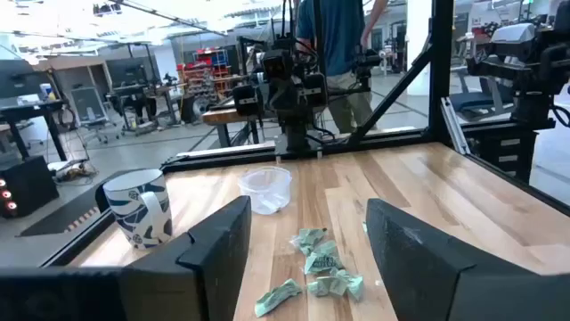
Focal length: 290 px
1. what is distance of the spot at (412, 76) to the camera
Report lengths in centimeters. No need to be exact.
roughly 68 cm
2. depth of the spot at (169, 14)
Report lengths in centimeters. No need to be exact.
roughly 423 cm
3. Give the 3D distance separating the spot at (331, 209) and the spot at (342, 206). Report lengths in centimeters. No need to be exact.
roughly 2 cm
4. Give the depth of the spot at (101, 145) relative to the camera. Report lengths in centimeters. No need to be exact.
roughly 472 cm
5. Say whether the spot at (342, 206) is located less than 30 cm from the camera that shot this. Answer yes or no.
no
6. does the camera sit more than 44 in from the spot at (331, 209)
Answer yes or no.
no
